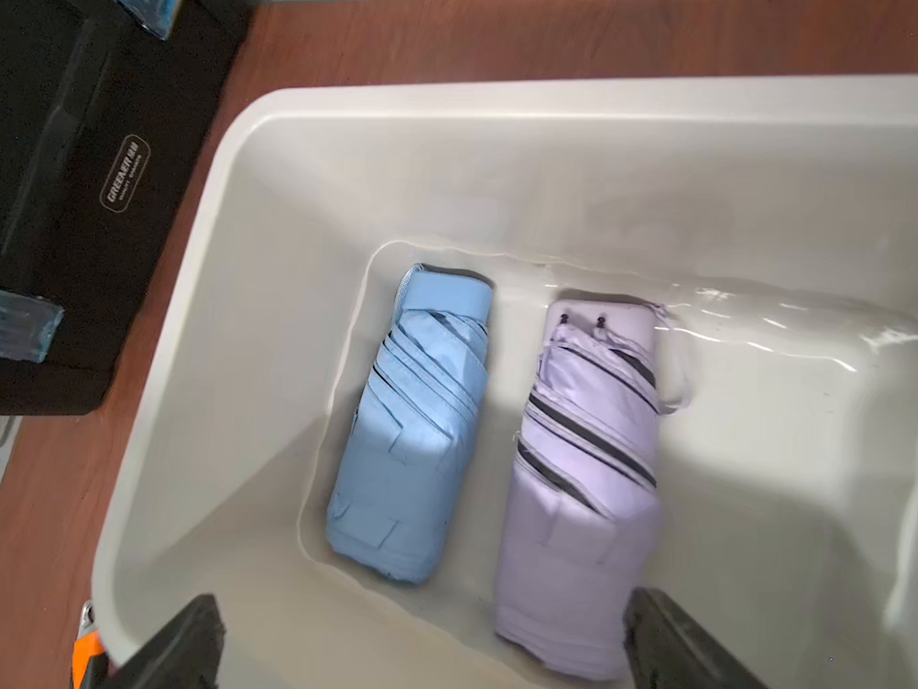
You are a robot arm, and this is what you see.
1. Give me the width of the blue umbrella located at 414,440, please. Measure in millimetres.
69
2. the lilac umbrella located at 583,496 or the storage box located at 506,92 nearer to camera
storage box
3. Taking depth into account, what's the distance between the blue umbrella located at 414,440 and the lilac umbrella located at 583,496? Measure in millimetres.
89
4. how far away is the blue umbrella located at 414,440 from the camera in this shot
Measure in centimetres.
24.6
